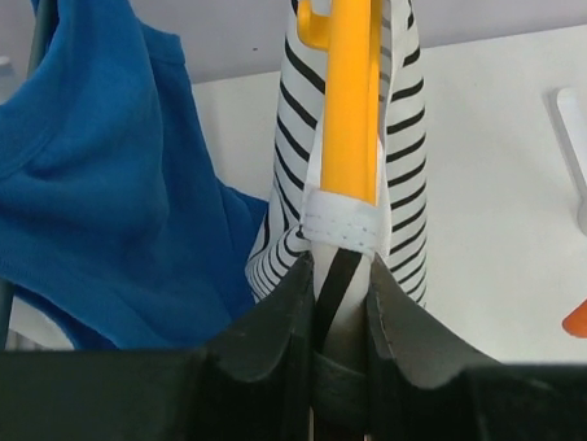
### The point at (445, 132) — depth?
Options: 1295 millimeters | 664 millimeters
664 millimeters

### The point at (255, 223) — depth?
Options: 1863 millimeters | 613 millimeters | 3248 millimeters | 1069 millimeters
613 millimeters

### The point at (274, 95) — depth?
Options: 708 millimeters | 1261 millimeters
708 millimeters

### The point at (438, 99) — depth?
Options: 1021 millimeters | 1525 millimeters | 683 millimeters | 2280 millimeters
683 millimeters

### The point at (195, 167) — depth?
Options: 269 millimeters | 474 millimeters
474 millimeters

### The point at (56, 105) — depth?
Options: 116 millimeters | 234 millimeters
234 millimeters

